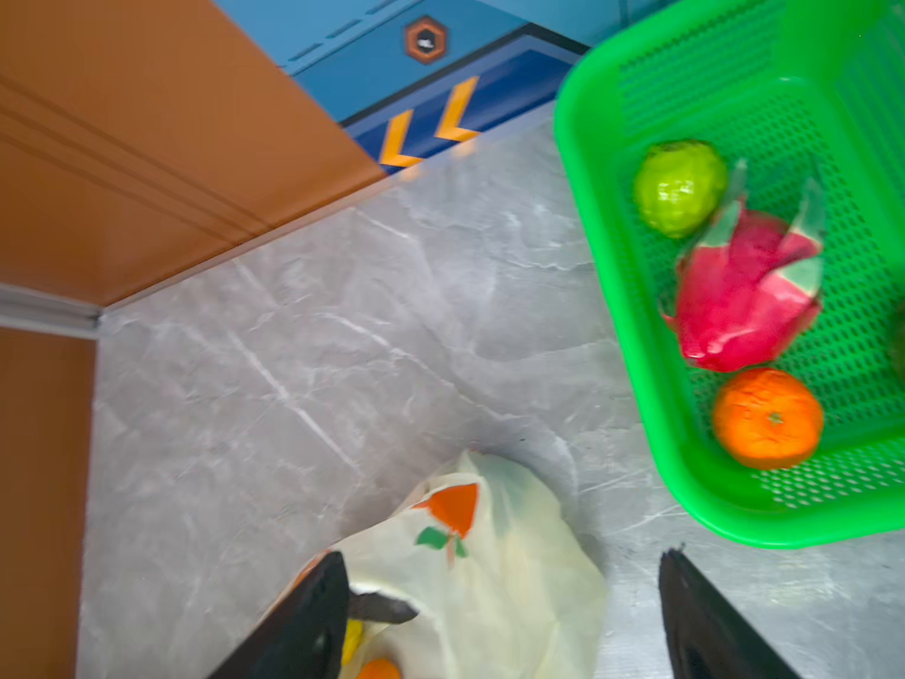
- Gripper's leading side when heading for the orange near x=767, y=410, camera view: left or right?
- Right.
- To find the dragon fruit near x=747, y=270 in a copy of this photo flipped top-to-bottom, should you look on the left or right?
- Right.
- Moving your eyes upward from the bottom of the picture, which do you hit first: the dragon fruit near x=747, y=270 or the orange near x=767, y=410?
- The orange.
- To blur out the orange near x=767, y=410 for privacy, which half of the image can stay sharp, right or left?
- Left.
